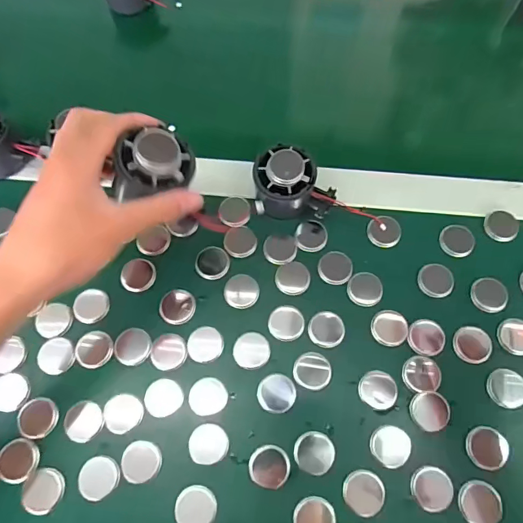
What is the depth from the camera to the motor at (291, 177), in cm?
38.9
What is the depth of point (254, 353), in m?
0.361
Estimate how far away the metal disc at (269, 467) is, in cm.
33.2
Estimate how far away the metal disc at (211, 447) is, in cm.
33.7
